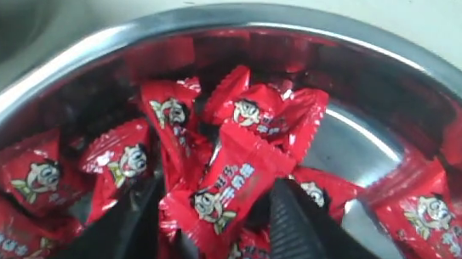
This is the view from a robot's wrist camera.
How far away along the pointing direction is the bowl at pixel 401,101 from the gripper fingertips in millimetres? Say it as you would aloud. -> thirty-three millimetres
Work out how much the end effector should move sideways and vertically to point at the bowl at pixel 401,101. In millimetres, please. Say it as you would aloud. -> right by sixty-four millimetres / up by nineteen millimetres
